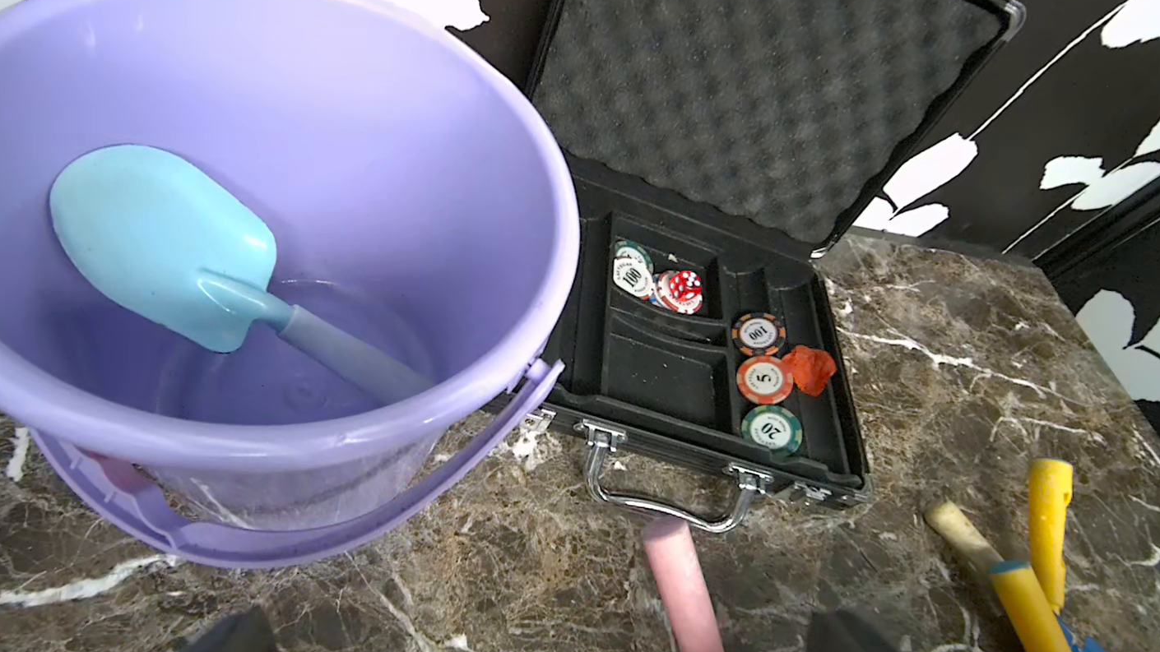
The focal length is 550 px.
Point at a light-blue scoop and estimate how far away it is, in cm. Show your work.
Pixel: (159, 236)
Edge pixels: (196, 342), (275, 242)
Size in pixels = √((275 − 196)² + (342 − 242)²) = 127 px
True size ≈ 5.8 cm
Depth = focal length × true size / size in pixels = 550 × 5.8 / 127 = 25.1 cm
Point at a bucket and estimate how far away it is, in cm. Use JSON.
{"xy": [329, 105], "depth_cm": 27.6}
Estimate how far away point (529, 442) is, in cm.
36.0
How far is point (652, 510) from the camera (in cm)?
36.0
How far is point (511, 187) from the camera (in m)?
0.247
